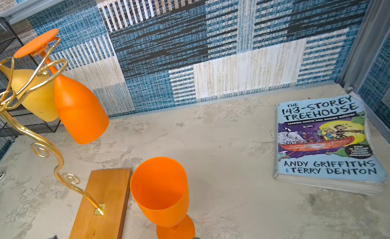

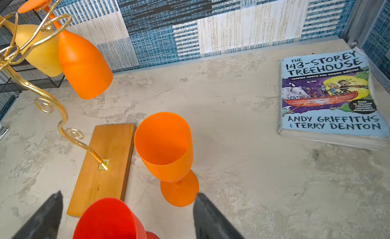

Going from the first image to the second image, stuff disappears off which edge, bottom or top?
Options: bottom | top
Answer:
top
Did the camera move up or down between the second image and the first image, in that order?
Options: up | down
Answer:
up
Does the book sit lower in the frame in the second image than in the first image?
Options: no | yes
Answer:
no
